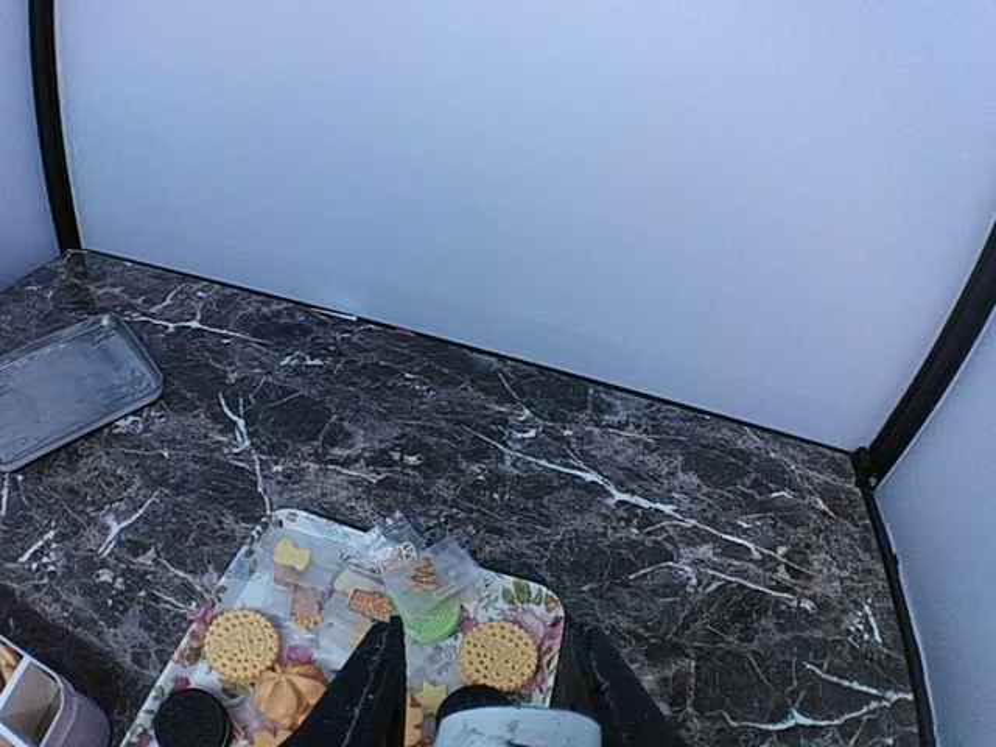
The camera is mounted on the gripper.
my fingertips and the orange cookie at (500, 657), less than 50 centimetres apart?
yep
